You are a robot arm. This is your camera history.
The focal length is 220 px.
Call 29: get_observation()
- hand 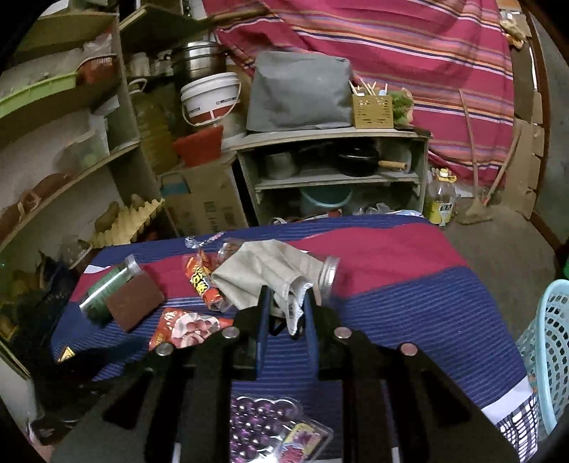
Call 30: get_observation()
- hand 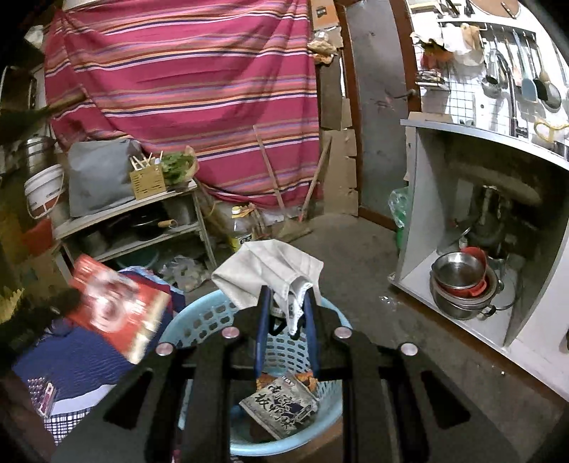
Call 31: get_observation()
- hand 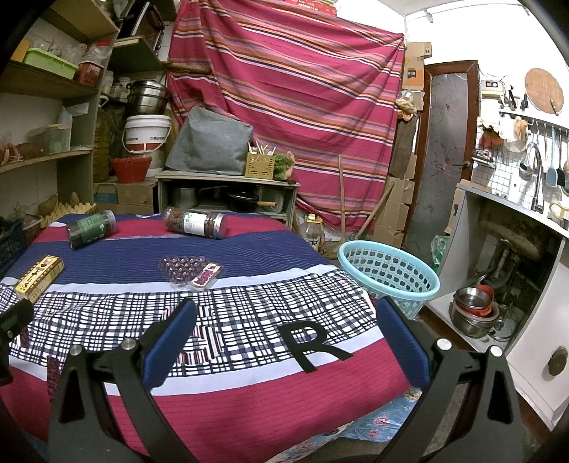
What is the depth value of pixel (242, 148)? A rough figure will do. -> 1073 mm
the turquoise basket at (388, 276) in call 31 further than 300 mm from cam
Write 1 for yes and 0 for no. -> 1
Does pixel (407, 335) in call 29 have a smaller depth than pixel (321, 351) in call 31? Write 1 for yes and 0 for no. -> 1
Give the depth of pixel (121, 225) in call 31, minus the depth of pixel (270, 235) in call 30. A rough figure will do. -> -1034 mm
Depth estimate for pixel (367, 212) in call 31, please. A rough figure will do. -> 1816 mm
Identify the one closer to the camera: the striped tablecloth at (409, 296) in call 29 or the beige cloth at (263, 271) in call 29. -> the beige cloth
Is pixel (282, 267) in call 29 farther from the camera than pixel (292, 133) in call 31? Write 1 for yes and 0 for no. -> 0
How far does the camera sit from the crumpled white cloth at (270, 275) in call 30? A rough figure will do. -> 127 mm
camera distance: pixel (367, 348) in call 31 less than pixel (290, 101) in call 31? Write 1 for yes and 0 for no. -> 1
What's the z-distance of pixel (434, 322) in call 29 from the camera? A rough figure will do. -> 165 mm
